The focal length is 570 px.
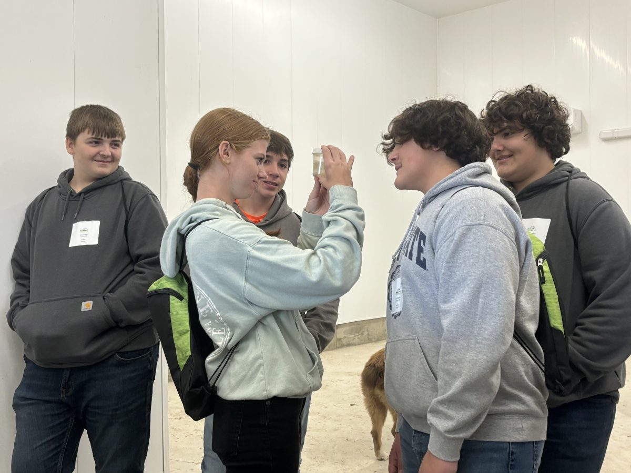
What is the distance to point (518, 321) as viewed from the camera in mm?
1215

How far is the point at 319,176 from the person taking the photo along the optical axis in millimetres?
1588

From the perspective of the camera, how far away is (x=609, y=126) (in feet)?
22.4

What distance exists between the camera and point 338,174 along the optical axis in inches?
58.7

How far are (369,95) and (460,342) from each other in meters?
6.39

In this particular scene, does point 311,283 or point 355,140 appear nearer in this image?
point 311,283

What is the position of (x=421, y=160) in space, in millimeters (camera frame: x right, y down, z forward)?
(265, -190, 1429)

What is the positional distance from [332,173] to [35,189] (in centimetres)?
148

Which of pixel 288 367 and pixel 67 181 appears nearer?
pixel 288 367

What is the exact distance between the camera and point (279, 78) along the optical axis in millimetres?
6117

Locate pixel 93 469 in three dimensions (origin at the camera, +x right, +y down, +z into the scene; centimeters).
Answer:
(-97, 102, 250)

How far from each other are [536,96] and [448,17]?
7.14m

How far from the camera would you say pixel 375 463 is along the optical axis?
10.9 feet

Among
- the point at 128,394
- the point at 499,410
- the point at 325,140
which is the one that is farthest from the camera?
the point at 325,140

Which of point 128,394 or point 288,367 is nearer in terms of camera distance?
point 288,367

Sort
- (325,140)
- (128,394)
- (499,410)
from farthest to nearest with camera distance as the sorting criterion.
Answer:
(325,140)
(128,394)
(499,410)

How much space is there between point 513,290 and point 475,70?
7464 mm

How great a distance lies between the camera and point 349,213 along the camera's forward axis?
140 centimetres

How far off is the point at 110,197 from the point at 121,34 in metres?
0.95

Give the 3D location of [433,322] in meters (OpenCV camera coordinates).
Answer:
(0.26, 0.19, 1.25)

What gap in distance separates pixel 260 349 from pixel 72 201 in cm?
119

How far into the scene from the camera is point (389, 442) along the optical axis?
144 inches

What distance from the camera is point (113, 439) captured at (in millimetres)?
2000
